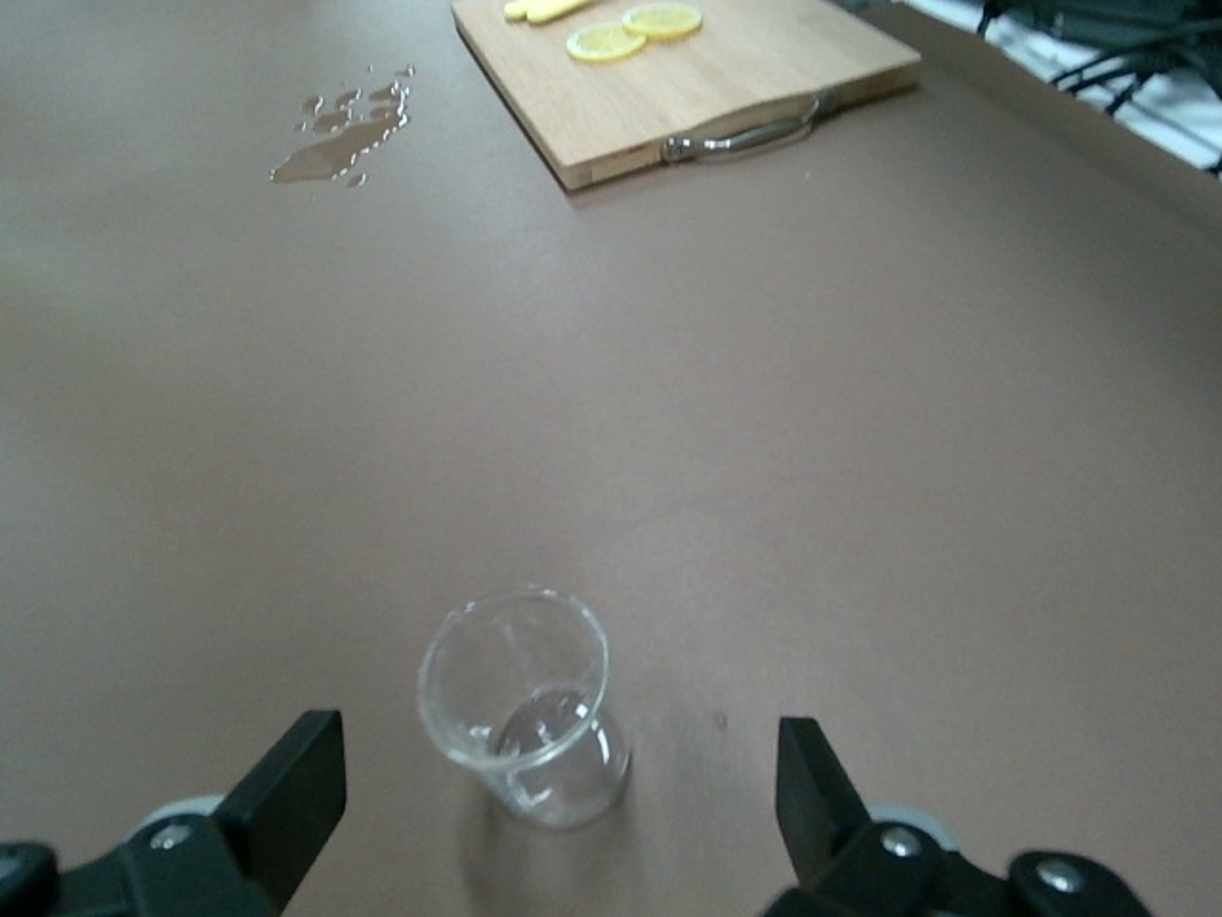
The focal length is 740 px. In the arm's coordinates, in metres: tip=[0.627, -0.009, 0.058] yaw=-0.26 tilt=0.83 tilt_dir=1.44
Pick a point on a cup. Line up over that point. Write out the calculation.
Cup: pixel (510, 698)
Going straight down, the gripper lands at: (608, 810)
Error right in the picture: about -0.031 m
Error up in the picture: about 0.036 m
Picture right, in the arm's axes = (cos(yaw), sin(yaw)) = (cos(-0.26), sin(-0.26)) = (0.966, -0.257)
Picture up, in the arm's axes = (-sin(yaw), cos(yaw)) = (0.257, 0.966)
Move = error right * picture right + error up * picture up = -0.031 * (0.966, -0.257) + 0.036 * (0.257, 0.966) = (-0.021, 0.043) m
Goal = tip + move = (0.627, -0.009) + (-0.021, 0.043) = (0.606, 0.034) m
Length of the move = sqrt((-0.021)^2 + 0.043^2) = 0.048 m
Lined up before the move (within 0.02 m)? 0.048 >= 0.02, so no
